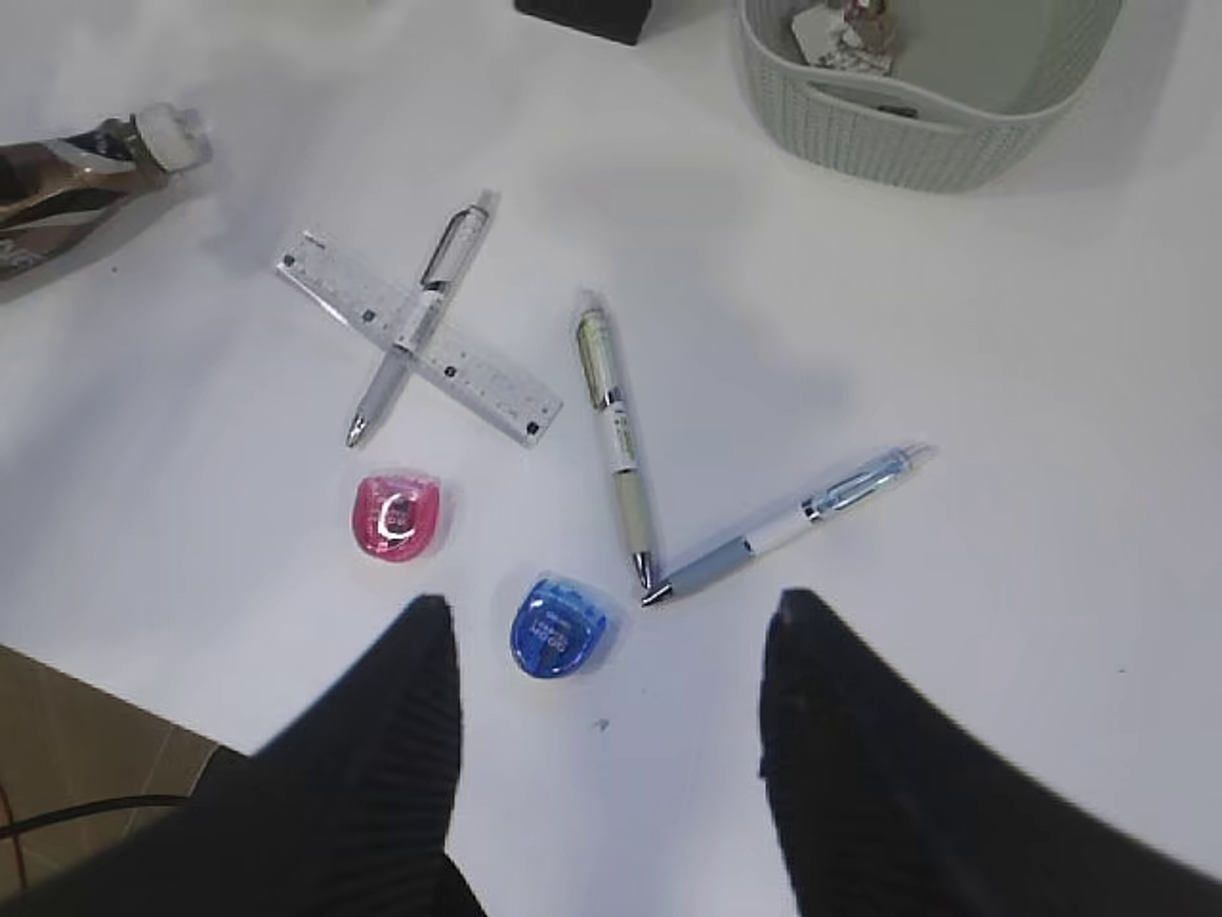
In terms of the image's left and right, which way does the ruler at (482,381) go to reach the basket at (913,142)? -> right
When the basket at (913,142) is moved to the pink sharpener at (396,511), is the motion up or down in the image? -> down
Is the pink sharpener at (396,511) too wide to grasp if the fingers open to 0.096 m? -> No.
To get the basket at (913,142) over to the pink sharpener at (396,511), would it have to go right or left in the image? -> left
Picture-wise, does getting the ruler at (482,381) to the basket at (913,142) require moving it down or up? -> up
